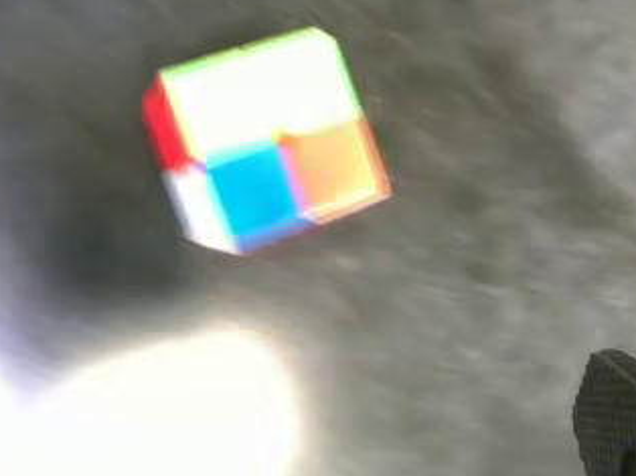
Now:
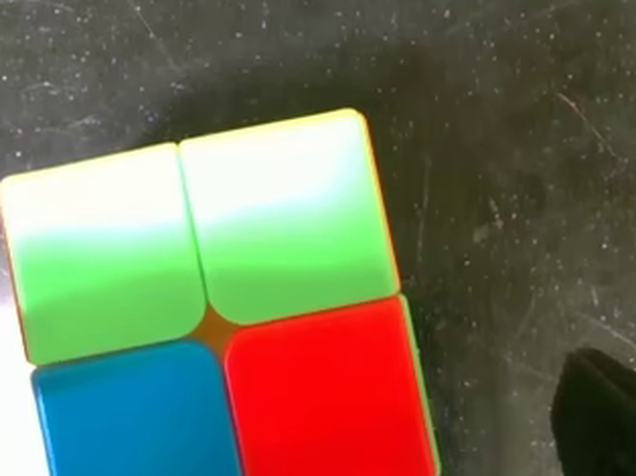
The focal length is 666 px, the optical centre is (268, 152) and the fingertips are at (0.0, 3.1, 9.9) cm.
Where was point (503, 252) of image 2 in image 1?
[382, 118]
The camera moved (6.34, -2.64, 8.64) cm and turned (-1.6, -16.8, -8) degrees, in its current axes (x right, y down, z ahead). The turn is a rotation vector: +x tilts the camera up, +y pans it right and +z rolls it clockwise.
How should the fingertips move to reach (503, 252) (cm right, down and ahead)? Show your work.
Same point in image 1: (382, 118)
Lens distortion: small
Without the rotation = (382, 118) rotated by (1.6, 16.8, 8) degrees = (606, 127)
Parallax in y = 127 - 252 = -125 px
Pixels from centre = 127 - 152 = -25 px
Depth = (focal length * move down - pixels from centre * move ahead) / parallax = (666 * (-2.64) - (-25) * 8.64) / (-125) = (-1758.24 - (-216)) / (-125) = -1542.24 / (-125) = 12.3 cm
Right of the camera = (x - centre x) * depth / focal length = (503 - 268) * 12.3 / 666 = 4.3 cm
Down from the camera = (y - centre y) * depth / focal length = (252 - 152) * 12.3 / 666 = 1.8 cm
From the fingertips = (right, down, depth) - fingertips = (4.3, 1.8, 12.3) - (0.0, 3.1, 9.9) = (4.3, -1.3, 2.4) cm
Between the fingers? no
